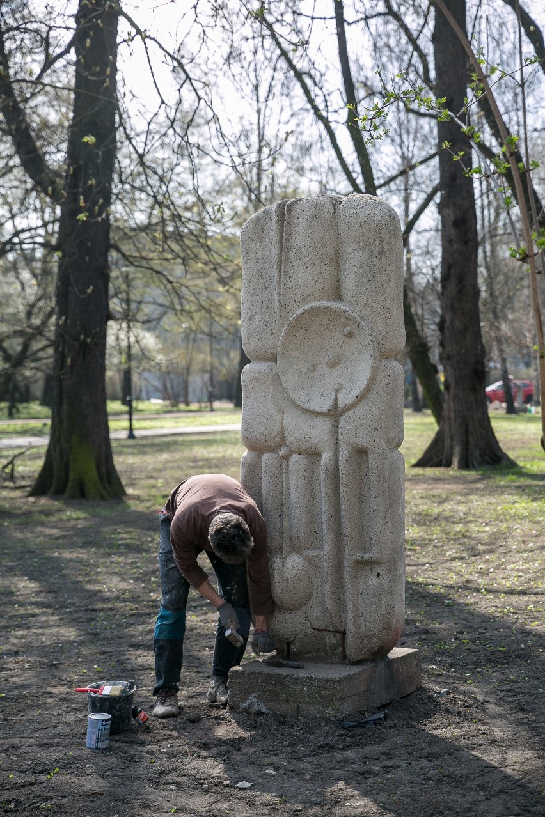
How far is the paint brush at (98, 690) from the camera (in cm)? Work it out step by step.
Edges: (75, 688), (122, 691)
Actual size across the view ≈ 26.1 cm
Size in pixels = √((122 - 75)² + (691 - 688)²) = 47 px
Focal length ≈ 820 px
Depth = focal length · actual size / size in pixels = 820 · 26.1 / 47 = 455.4 cm
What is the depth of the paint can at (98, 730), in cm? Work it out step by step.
Edges: (99, 712), (96, 748)
Actual size across the view ≈ 18.4 cm
Size in pixels = √((99 - 96)² + (748 - 712)²) = 36 px
Depth = focal length · actual size / size in pixels = 820 · 18.4 / 36 = 419.1 cm
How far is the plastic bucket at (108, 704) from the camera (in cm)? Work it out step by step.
Edges: (111, 680), (111, 735)
Actual size across the view ≈ 29.4 cm
Size in pixels = 735 - 680 = 55 px
Depth = focal length · actual size / size in pixels = 820 · 29.4 / 55 = 438.3 cm
